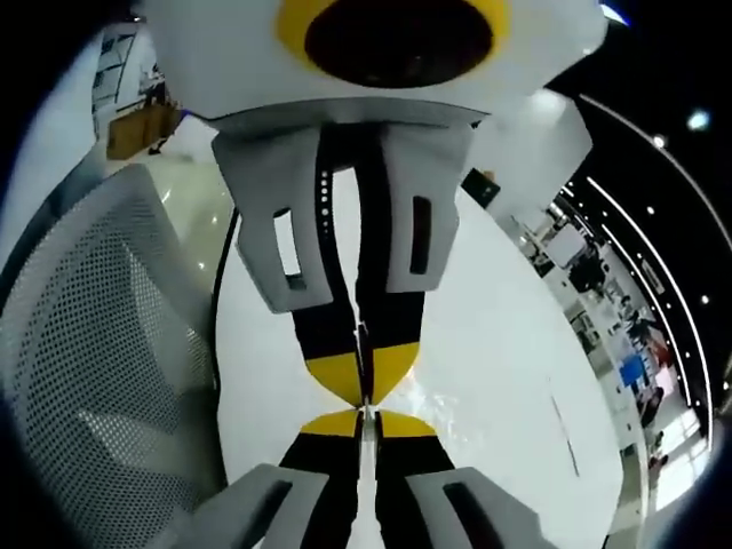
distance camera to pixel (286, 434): 16.7 centimetres
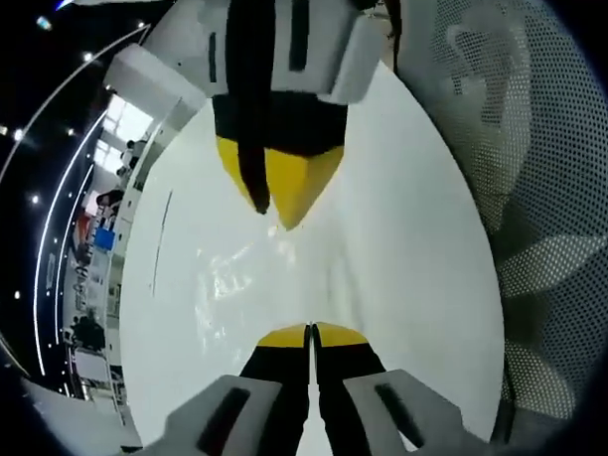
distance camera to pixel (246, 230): 25.2 centimetres
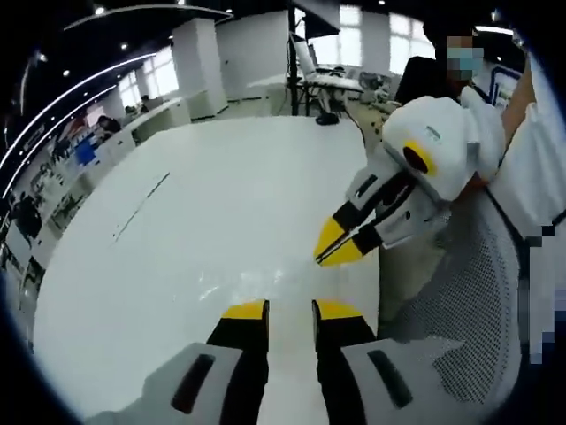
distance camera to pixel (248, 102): 420.7 centimetres
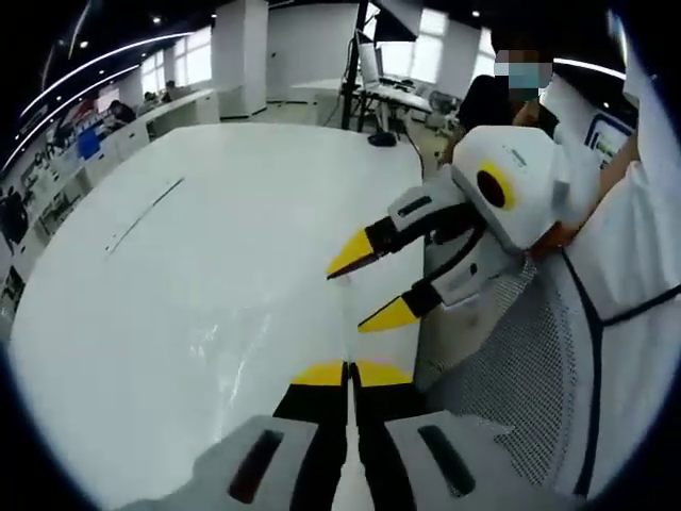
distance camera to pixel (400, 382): 8.0 centimetres
